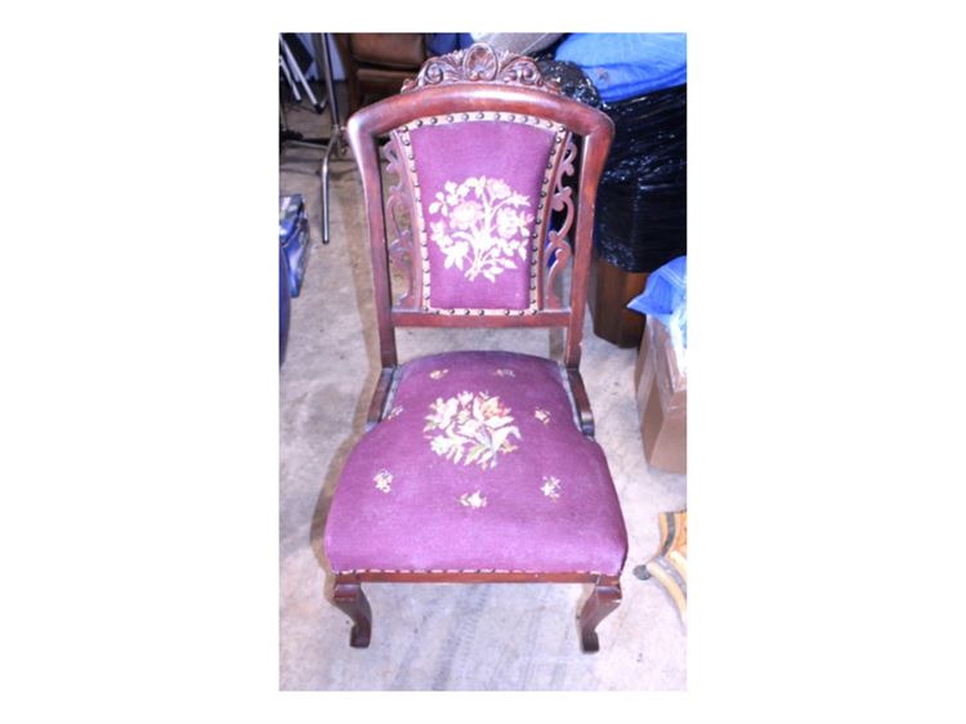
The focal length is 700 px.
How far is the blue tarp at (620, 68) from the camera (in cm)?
191.4
